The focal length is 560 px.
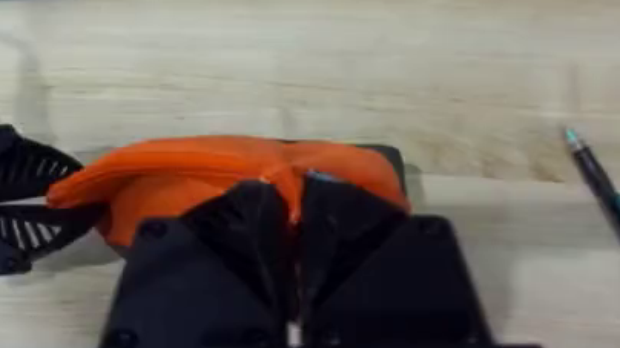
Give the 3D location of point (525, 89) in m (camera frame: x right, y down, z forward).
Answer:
(0.157, -0.062, 0.412)

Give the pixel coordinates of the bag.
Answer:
(191, 169)

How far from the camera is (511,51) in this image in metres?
0.42

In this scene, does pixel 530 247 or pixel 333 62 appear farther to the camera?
pixel 333 62

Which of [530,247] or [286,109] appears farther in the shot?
[286,109]

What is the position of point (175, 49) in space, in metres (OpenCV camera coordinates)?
(-0.109, -0.101, 0.448)

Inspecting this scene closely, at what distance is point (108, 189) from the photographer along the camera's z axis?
321 millimetres

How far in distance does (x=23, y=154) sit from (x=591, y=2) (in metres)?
0.41

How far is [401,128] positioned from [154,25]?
0.22 meters

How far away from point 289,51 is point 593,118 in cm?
22.7

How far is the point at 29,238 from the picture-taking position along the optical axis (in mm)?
332

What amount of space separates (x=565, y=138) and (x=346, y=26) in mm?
180

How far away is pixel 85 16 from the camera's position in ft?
1.52

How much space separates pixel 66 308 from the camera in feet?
1.40

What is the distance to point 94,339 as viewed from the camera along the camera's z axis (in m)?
0.42

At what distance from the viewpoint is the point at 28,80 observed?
45.9 cm

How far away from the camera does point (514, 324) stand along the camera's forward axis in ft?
1.28
